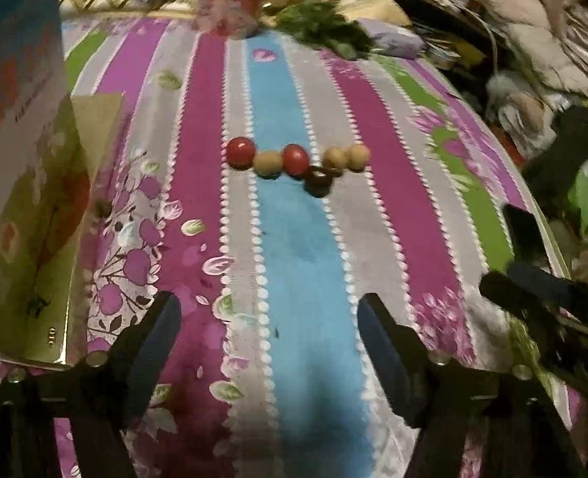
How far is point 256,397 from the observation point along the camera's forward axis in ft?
0.560

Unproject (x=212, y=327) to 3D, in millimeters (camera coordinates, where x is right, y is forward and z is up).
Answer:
(-51, 185, -57)

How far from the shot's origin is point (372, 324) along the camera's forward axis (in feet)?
0.334

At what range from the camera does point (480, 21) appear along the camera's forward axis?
859mm

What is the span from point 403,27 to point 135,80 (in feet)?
1.842

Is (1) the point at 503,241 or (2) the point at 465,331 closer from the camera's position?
(2) the point at 465,331

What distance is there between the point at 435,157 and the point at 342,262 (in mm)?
208

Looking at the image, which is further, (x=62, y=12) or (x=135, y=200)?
(x=62, y=12)

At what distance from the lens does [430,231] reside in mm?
277

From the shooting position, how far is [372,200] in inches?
11.13

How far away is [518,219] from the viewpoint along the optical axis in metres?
0.318

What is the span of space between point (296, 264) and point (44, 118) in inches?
7.81

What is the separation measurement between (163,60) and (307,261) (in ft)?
1.052

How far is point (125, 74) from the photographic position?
29.4cm

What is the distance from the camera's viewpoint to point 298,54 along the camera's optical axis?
41.3 centimetres

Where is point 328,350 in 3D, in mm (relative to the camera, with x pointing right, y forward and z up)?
(24, 197, -75)

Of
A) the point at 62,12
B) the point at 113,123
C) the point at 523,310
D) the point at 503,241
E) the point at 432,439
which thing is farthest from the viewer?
the point at 62,12

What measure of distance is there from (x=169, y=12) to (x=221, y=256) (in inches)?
19.09

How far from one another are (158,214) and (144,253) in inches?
1.43

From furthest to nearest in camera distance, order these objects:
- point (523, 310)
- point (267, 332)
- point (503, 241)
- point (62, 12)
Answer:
point (62, 12)
point (503, 241)
point (267, 332)
point (523, 310)

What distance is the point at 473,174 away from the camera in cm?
34.1

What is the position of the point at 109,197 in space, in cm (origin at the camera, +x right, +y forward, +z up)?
(-14.1, 20.4, 3.0)
